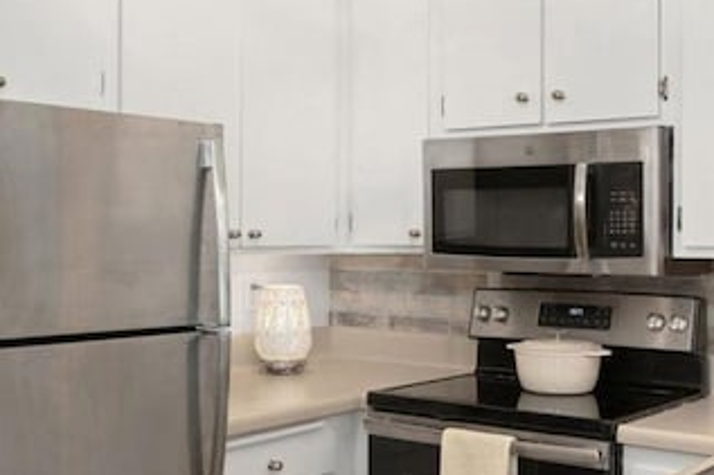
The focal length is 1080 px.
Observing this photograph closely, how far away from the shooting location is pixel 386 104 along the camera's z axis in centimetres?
343

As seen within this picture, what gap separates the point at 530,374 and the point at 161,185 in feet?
4.14

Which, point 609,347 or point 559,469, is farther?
point 609,347

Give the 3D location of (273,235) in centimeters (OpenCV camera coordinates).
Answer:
(-25, -1, 327)

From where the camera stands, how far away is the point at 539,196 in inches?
119

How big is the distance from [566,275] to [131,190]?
1.51 metres

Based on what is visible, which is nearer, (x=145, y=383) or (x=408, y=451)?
(x=145, y=383)

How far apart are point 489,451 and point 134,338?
3.19 ft

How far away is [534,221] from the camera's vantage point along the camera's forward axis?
3.04 meters

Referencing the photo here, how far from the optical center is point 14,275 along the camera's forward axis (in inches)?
79.9

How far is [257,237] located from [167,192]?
0.90m

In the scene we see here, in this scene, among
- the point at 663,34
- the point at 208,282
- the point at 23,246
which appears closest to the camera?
the point at 23,246

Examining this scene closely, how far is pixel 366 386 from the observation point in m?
3.23

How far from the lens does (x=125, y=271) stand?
2.24 metres

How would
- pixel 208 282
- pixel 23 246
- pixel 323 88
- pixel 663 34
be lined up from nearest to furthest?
pixel 23 246 < pixel 208 282 < pixel 663 34 < pixel 323 88

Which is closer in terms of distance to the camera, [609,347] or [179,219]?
[179,219]

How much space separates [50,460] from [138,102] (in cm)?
109

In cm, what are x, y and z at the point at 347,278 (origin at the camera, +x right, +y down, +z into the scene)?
(-3, 15, 389)

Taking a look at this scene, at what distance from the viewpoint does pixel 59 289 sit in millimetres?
2111

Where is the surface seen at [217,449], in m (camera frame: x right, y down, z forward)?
(-0.31, 0.47, 2.40)

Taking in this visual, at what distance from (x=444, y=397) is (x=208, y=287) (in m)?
0.83

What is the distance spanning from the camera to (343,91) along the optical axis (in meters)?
3.53

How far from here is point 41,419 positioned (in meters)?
2.08
